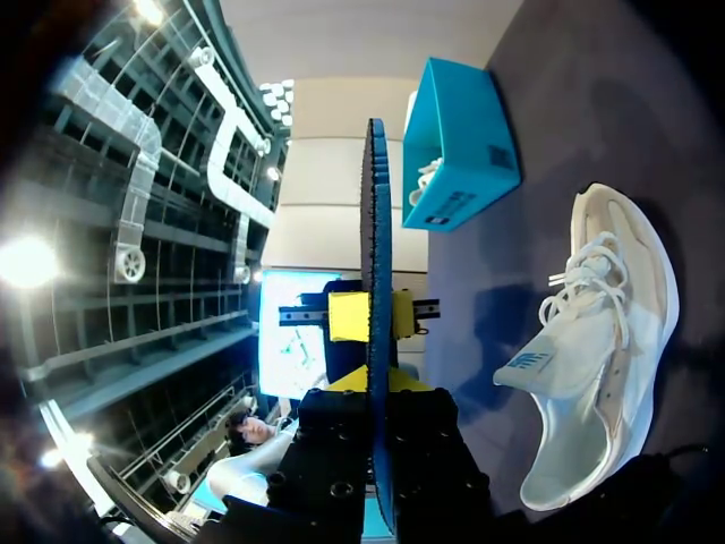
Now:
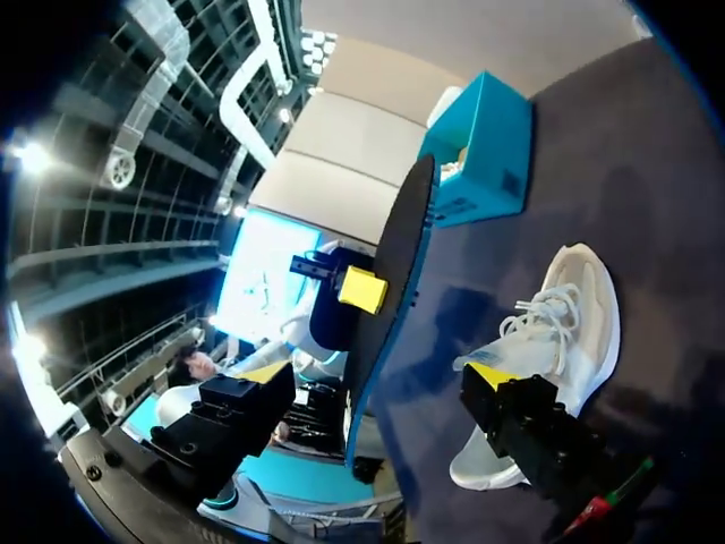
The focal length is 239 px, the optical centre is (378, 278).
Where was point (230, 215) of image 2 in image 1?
[251, 283]
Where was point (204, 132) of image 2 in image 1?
[202, 210]
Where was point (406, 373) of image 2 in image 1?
[458, 393]
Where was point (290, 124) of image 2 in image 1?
[280, 180]
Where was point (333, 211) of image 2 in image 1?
[346, 251]
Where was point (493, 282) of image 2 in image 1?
[521, 268]
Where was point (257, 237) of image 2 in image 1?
[279, 296]
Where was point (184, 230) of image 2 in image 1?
[210, 307]
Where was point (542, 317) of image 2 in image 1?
[584, 285]
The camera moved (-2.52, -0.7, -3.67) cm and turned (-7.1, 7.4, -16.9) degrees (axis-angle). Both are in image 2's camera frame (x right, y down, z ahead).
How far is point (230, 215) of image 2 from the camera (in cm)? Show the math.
In image 1: (251, 283)
Lens distortion: too large to triangulate
Estimated depth: about 559.8 cm
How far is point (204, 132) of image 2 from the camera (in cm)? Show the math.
In image 1: (202, 210)
Lens distortion: too large to triangulate
Estimated depth: about 341.6 cm
